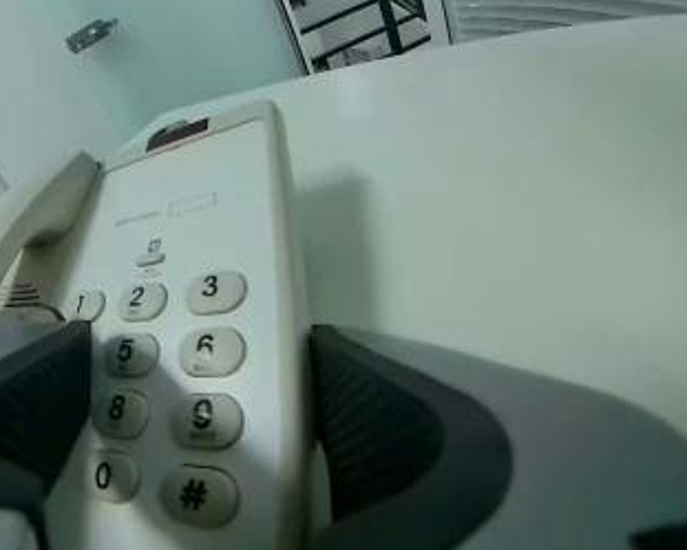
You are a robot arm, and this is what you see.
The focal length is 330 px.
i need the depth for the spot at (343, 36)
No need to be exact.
roughly 1.82 meters
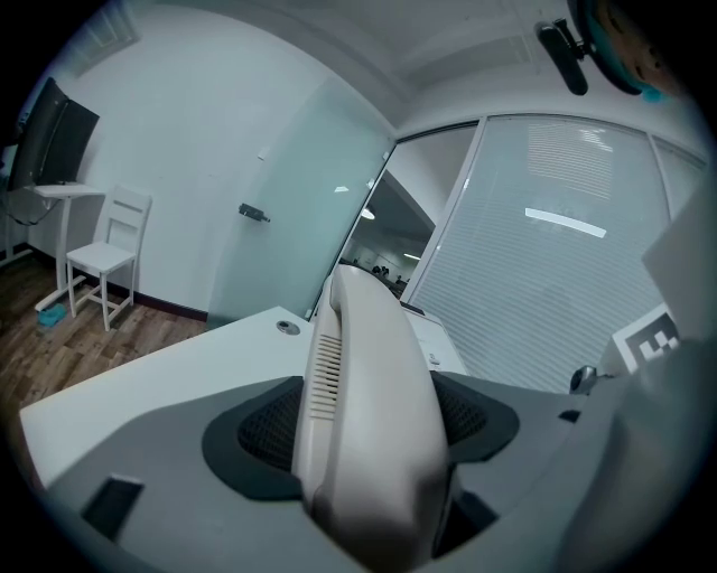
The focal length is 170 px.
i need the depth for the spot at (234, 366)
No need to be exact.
roughly 0.23 meters
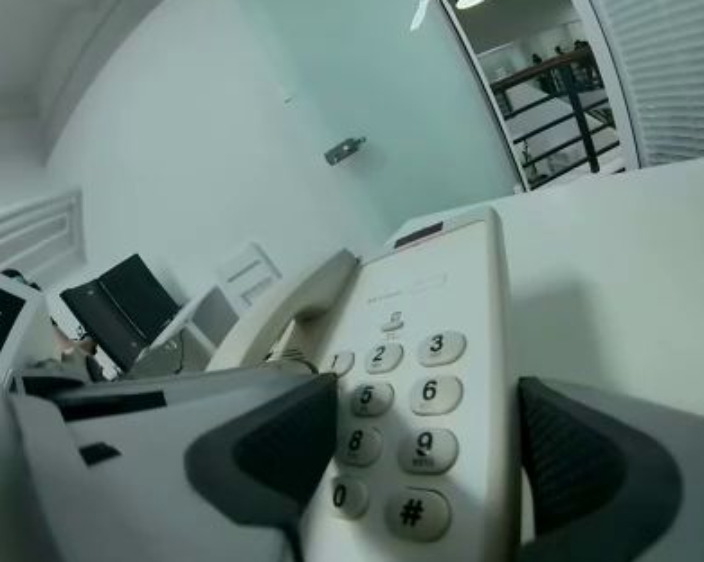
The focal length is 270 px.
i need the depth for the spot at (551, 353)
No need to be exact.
roughly 0.15 meters
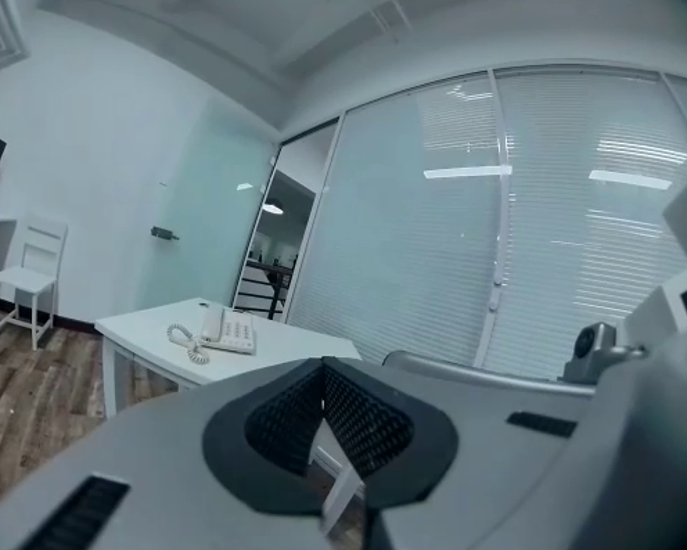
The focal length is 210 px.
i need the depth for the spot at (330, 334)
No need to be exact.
roughly 1.14 meters
